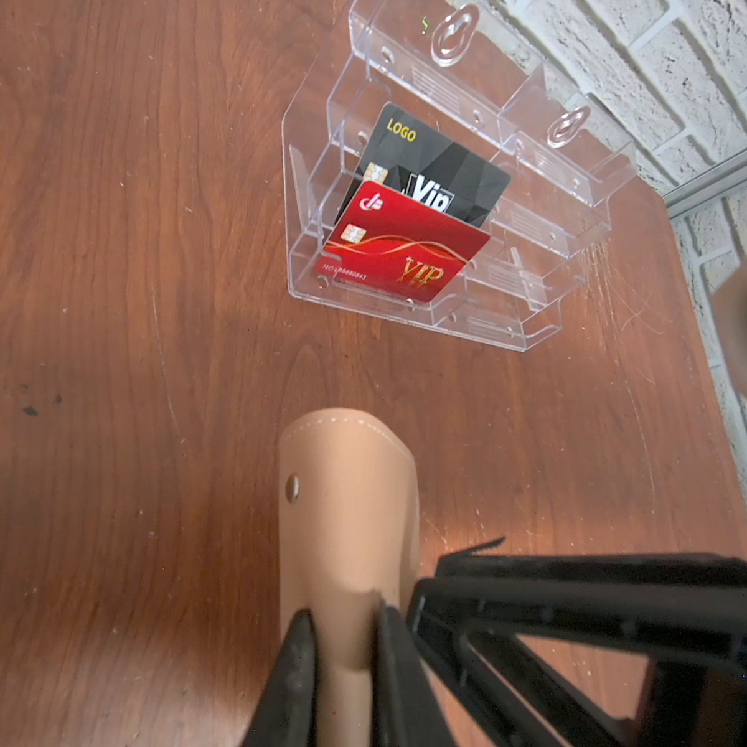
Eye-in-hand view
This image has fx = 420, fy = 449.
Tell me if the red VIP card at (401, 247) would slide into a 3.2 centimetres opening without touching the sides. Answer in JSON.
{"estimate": false}
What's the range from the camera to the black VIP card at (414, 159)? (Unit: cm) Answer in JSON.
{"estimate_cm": 19.3}
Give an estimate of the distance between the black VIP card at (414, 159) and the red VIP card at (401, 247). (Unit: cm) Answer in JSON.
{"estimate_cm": 3.9}
